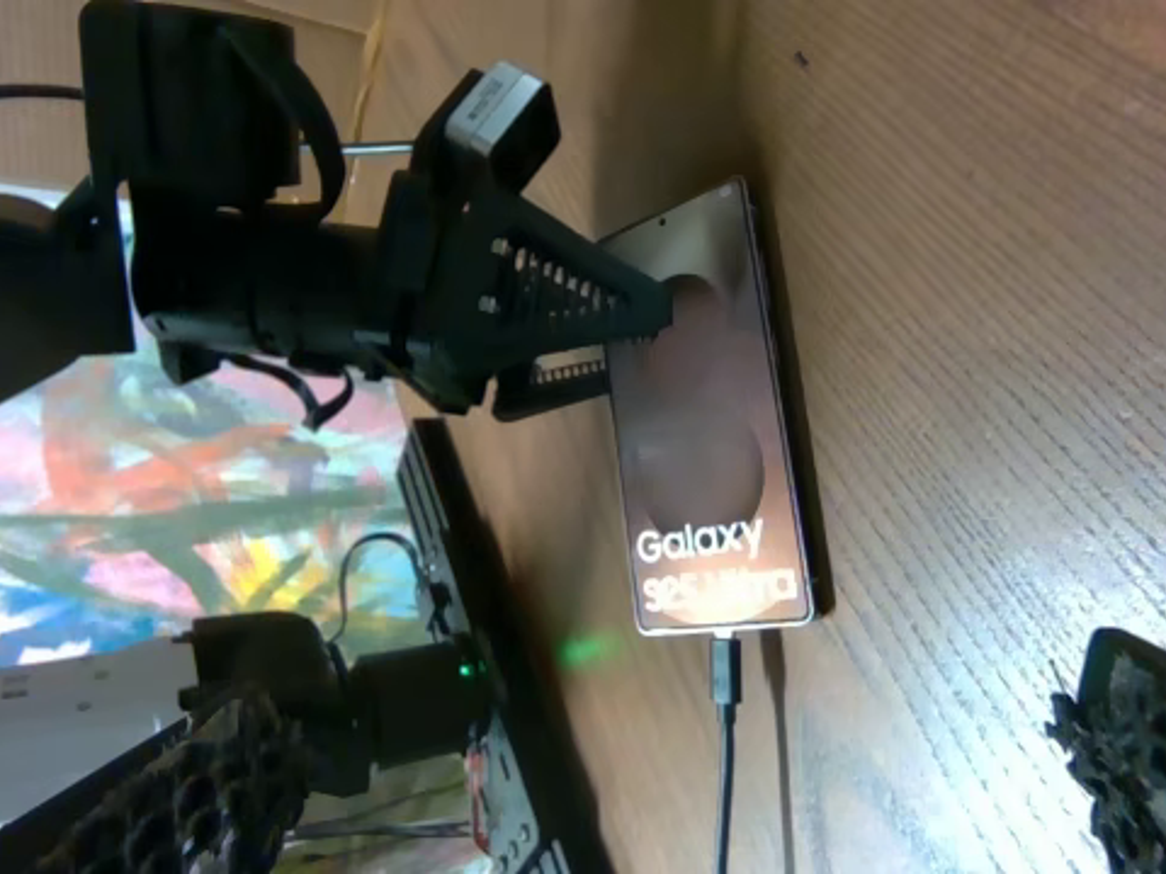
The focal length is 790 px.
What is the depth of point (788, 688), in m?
0.280
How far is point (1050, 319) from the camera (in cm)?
20.2
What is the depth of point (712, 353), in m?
0.294
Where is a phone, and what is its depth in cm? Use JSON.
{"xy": [710, 489], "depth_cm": 29.3}
